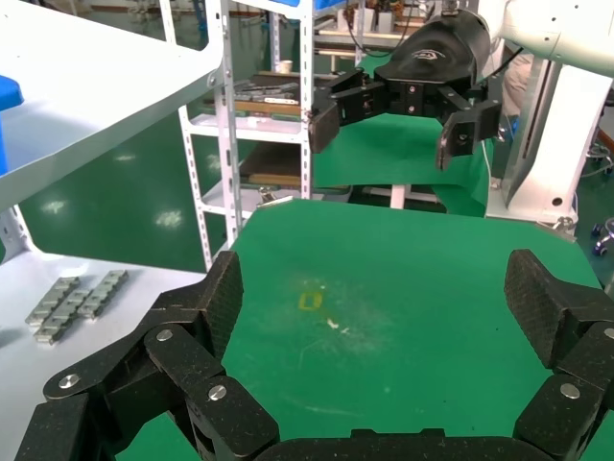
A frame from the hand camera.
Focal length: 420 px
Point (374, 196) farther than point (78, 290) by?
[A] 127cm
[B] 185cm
B
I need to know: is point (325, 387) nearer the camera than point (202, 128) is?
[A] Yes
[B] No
A
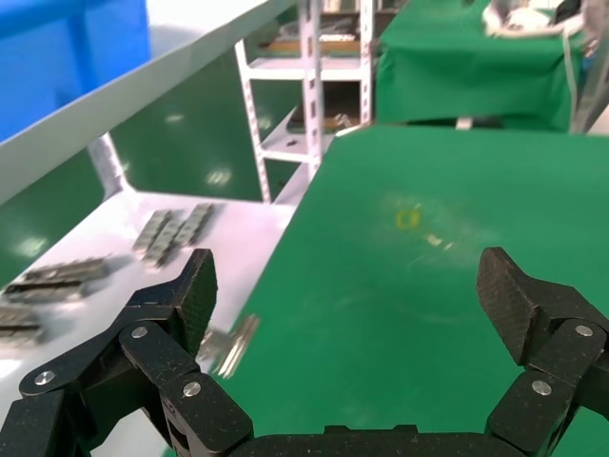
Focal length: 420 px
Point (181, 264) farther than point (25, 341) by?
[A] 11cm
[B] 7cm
A
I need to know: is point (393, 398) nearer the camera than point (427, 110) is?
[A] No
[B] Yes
B
